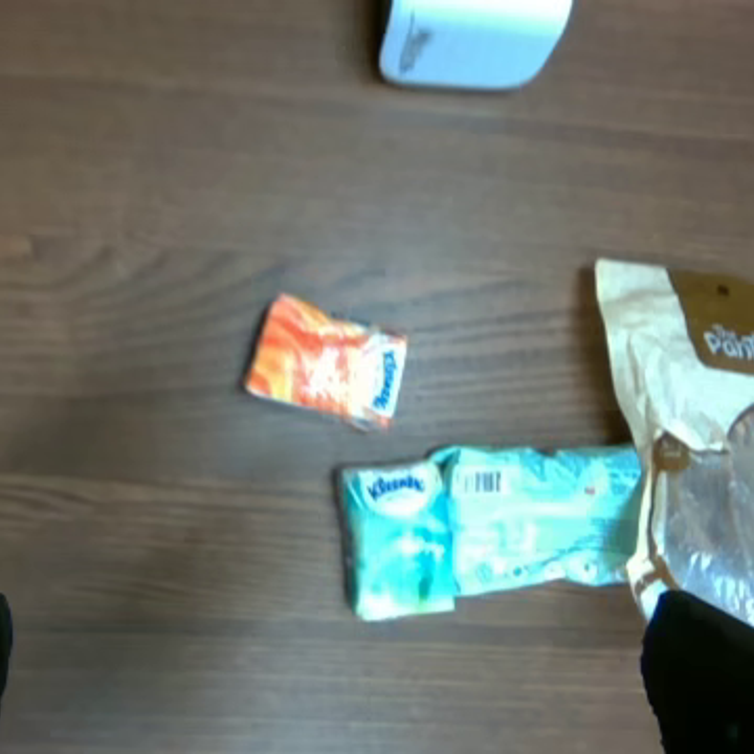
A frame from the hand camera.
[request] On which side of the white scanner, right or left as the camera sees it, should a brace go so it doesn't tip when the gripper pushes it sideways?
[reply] right
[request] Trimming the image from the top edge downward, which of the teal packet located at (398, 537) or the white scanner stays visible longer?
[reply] the teal packet
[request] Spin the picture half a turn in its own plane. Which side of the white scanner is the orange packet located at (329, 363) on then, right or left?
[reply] right
